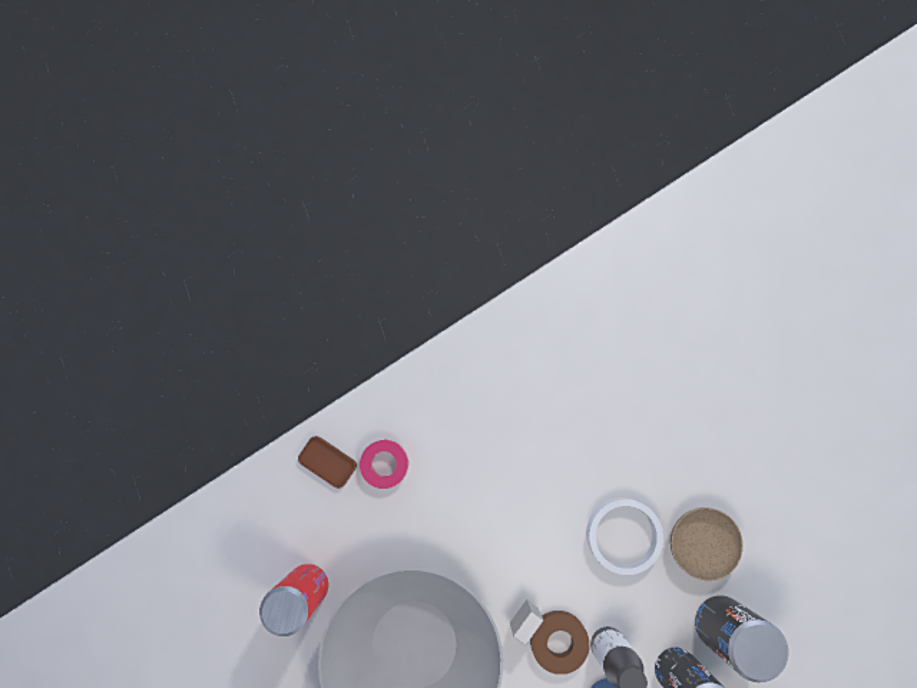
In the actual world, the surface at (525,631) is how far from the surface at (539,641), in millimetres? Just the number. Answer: 51
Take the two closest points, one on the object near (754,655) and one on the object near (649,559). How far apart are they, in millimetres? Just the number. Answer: 83
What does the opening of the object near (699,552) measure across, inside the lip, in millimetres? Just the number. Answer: 85
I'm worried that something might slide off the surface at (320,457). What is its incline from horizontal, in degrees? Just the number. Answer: 0
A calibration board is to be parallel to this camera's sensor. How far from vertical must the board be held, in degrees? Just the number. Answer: 84
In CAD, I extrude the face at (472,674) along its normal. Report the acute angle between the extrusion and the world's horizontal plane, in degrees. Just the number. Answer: 41
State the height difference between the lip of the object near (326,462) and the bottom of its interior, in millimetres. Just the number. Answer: 8
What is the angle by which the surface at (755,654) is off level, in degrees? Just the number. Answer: 0
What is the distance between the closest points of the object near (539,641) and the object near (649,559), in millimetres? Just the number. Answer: 72
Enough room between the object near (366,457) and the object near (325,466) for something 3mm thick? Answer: Yes.
